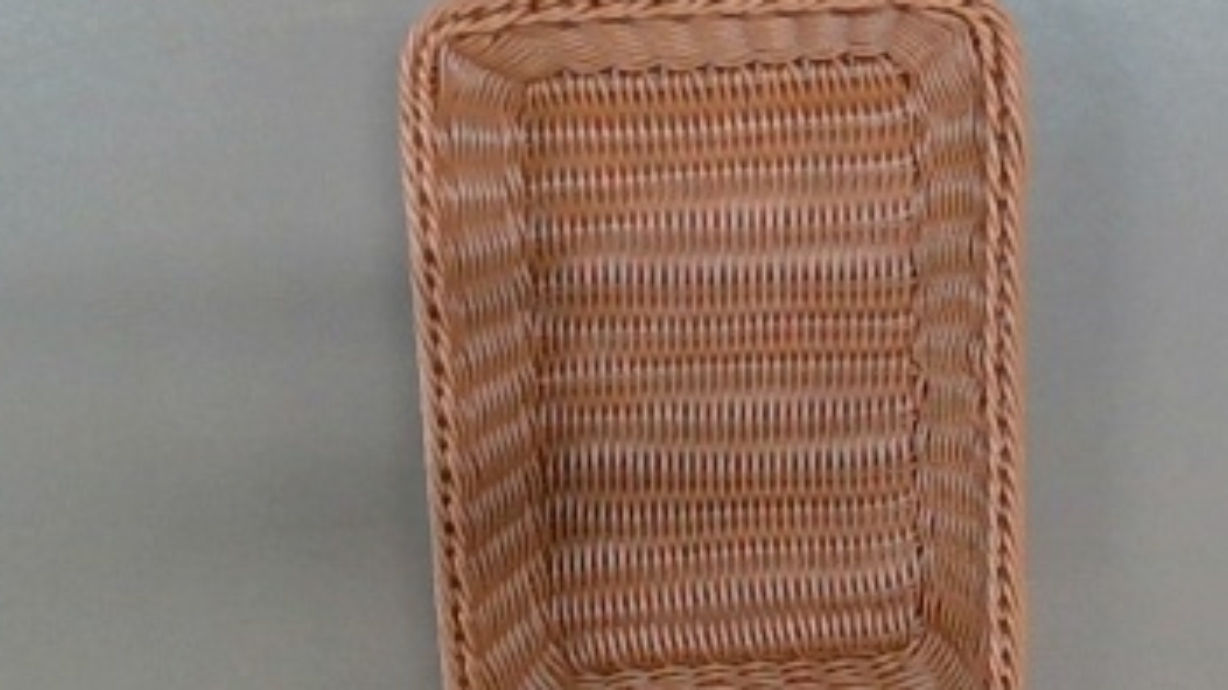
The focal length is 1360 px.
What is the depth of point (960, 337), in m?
0.57
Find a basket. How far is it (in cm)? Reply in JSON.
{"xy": [711, 208], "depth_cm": 59.9}
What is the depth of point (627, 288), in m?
0.61
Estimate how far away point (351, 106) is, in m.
0.60
